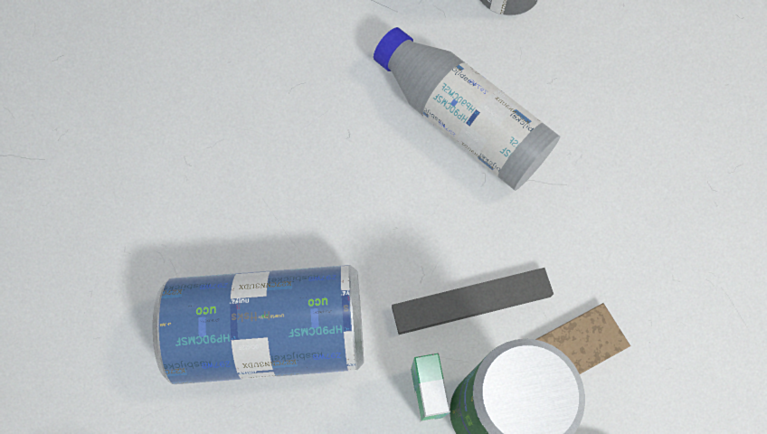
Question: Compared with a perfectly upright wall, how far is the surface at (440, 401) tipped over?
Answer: 90°

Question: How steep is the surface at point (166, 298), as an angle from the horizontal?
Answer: 24°

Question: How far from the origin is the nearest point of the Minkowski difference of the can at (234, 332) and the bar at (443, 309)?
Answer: 2.1 cm

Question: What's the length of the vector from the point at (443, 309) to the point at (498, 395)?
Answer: 14.1 cm

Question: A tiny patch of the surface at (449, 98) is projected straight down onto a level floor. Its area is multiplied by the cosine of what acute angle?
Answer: 31°

